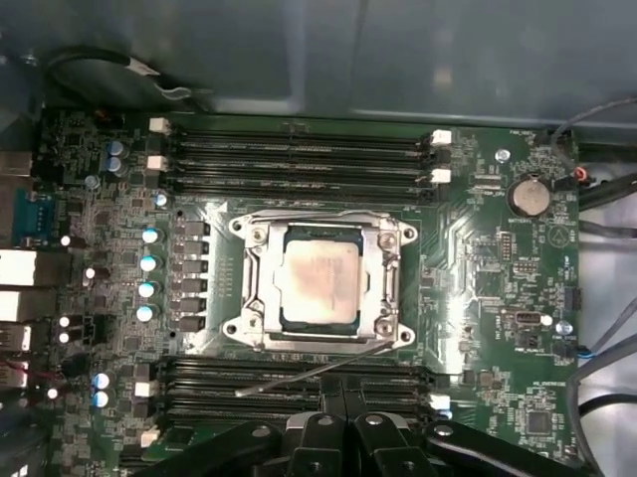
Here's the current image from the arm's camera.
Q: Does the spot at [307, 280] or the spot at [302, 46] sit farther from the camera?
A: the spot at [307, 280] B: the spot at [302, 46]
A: A
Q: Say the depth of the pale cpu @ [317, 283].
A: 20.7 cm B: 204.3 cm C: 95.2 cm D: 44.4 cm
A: A
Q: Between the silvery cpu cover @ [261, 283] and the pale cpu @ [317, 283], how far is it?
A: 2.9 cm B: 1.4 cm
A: A
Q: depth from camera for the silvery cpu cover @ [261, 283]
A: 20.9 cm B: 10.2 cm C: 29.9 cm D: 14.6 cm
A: A
